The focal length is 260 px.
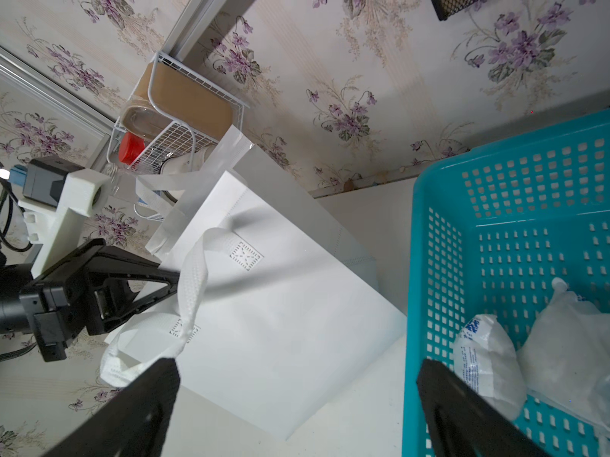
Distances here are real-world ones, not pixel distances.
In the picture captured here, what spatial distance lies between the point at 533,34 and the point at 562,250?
228 millimetres

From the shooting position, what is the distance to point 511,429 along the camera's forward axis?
67mm

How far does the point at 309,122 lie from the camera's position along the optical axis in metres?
0.489

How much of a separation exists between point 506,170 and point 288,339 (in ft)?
0.980

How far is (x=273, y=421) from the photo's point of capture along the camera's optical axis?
0.356 meters

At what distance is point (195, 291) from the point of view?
0.677 feet

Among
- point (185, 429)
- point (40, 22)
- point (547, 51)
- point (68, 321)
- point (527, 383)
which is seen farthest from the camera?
point (185, 429)

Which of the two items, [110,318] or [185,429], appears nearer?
[110,318]

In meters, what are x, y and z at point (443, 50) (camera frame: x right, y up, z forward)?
(0.176, 0.211, 0.334)

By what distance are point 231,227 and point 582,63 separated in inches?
16.94

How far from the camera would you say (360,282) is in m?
0.265

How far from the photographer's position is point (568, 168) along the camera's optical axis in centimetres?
27.3

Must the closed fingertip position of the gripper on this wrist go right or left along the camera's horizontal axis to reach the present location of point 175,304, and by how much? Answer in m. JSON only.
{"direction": "left", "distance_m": 0.123}

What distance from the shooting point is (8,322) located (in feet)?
0.653

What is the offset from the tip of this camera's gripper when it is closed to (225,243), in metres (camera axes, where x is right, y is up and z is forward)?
(-0.071, 0.037, 0.140)

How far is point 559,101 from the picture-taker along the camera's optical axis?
1.131ft

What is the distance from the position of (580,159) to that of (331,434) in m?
0.422

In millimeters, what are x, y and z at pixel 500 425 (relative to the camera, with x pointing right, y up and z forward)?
(49, -46, 67)

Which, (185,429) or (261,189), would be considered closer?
(261,189)

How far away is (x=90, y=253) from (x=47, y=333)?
6.8 cm

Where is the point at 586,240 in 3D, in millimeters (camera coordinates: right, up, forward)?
(301, -11, 289)

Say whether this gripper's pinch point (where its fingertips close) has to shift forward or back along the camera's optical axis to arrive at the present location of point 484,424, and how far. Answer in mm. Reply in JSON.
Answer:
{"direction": "back", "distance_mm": 26}

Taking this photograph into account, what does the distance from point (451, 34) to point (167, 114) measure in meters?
0.379

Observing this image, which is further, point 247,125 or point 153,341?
point 247,125

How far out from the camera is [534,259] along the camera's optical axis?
0.309 m

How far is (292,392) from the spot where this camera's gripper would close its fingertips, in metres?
0.275

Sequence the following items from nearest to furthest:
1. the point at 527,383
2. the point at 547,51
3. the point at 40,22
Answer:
the point at 527,383 → the point at 547,51 → the point at 40,22
